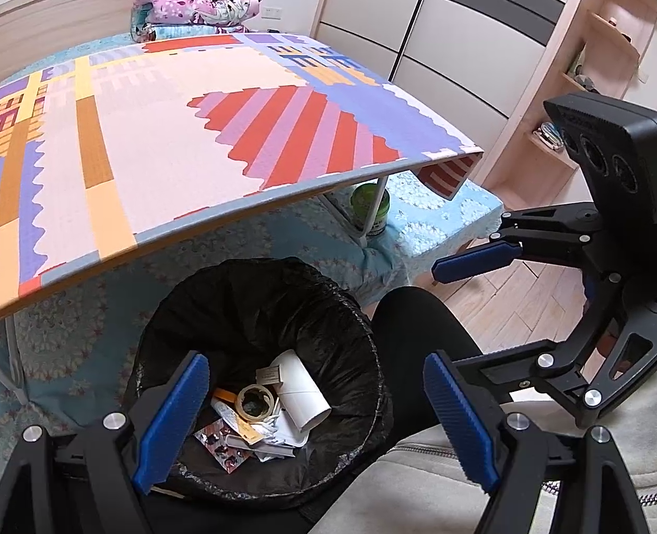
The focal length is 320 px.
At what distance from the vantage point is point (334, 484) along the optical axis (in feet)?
0.771

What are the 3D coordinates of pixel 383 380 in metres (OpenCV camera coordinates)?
(0.055, 0.111, 0.298)

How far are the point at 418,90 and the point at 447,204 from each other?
4.339ft

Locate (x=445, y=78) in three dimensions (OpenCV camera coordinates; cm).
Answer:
(69.0, -110.3, 155.2)

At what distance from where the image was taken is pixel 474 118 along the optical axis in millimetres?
1544

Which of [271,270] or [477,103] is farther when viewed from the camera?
[477,103]

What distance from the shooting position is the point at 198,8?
3.620 feet

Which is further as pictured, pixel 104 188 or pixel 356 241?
pixel 356 241

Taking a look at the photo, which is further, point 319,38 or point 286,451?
point 319,38

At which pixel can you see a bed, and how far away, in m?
(434,218), 0.756 m

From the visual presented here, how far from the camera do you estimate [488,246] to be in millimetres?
184

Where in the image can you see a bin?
(361, 343)

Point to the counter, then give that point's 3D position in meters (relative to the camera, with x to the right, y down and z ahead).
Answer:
(142, 165), at (-0.150, -0.083, 0.219)

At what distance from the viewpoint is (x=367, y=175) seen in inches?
11.33

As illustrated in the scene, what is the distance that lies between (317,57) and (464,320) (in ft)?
3.637

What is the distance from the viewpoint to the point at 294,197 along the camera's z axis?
0.806ft

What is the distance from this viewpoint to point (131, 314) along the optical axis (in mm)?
395

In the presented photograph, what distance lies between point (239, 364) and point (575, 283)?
7.329ft

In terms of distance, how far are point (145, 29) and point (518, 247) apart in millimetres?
1836

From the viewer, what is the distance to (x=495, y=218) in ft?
3.259
